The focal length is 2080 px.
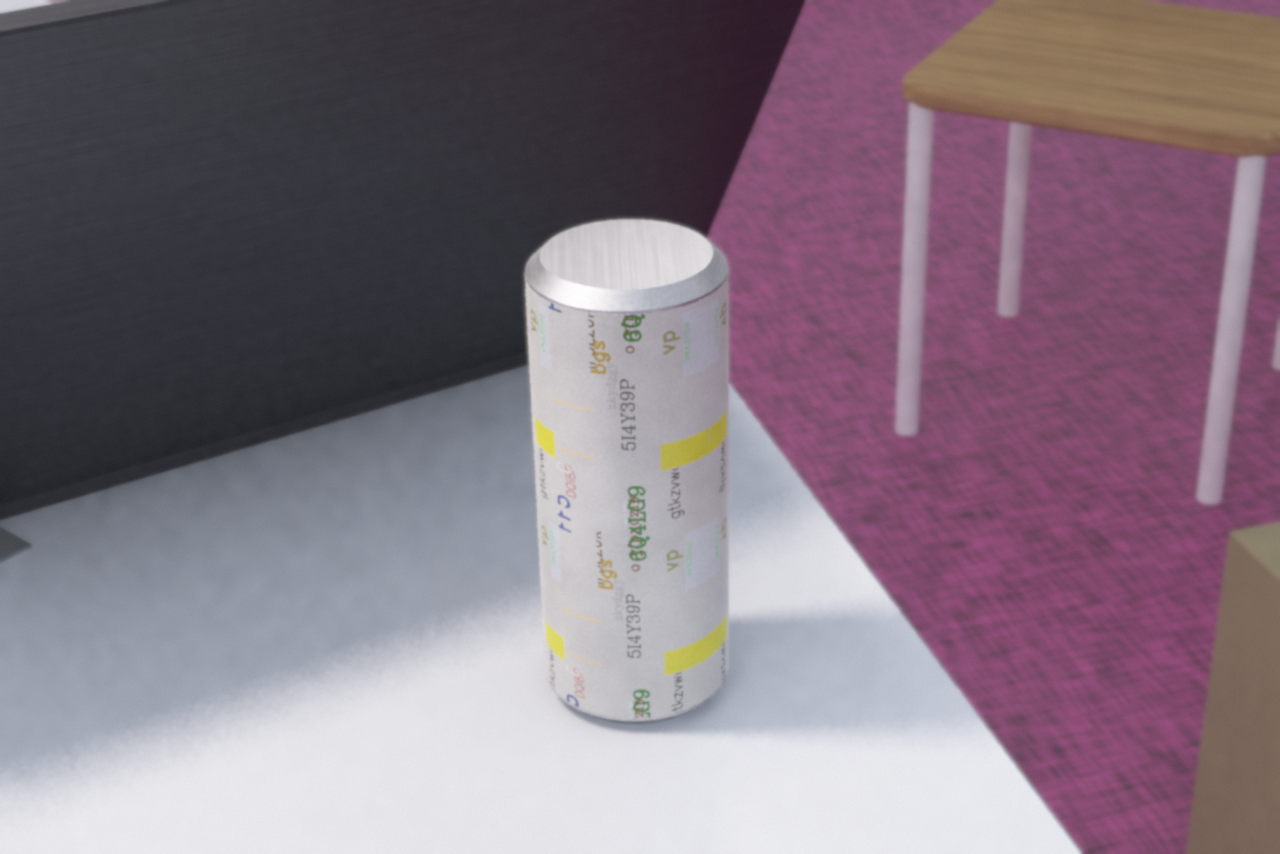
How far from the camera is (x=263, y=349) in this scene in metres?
0.682

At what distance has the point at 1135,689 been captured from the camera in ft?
6.936

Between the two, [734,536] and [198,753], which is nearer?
[198,753]

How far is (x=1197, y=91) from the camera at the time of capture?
7.636ft

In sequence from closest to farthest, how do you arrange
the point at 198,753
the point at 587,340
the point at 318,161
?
the point at 587,340 < the point at 198,753 < the point at 318,161

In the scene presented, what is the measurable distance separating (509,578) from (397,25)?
176 mm

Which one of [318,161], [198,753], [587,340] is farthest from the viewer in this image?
[318,161]

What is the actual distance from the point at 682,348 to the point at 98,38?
169 mm

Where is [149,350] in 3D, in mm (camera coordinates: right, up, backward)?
(-154, 24, -651)

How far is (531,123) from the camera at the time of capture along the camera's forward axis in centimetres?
65.3

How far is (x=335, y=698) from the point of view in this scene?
59.6cm

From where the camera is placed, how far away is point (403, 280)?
2.264 ft

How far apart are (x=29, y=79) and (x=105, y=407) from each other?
0.522 ft

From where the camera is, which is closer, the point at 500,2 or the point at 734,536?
the point at 500,2

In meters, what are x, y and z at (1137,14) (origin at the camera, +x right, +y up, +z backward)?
(0.618, 0.512, -2.576)

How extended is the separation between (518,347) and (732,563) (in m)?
0.151

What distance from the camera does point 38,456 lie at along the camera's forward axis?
668mm

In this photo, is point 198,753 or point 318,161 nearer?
point 198,753

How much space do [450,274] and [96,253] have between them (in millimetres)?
138

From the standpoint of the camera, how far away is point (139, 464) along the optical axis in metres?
0.702

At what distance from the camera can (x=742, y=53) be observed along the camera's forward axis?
26.79 inches

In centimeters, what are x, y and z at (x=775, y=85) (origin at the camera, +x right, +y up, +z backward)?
(24.4, 61.6, -374.2)

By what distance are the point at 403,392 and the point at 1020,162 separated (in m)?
2.138
